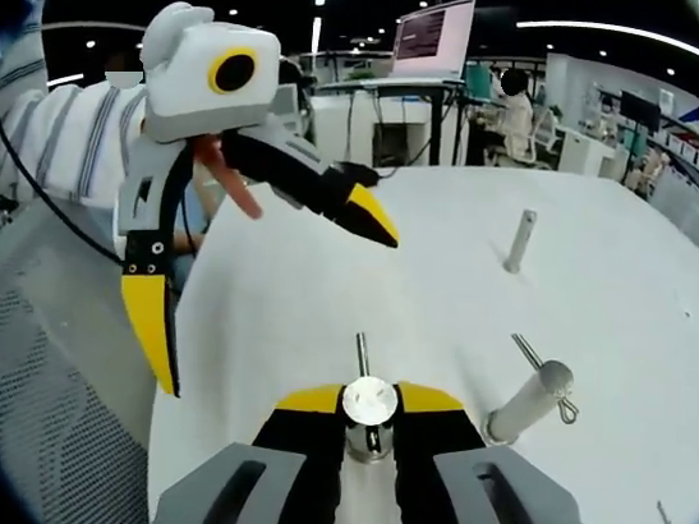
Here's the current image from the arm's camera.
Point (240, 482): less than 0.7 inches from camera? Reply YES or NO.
NO

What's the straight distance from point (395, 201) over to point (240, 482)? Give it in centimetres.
35.3

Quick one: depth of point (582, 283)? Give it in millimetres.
209

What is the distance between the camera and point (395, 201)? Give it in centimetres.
35.8

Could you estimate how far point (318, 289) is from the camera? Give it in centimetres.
22.5

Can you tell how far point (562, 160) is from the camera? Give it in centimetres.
233.2

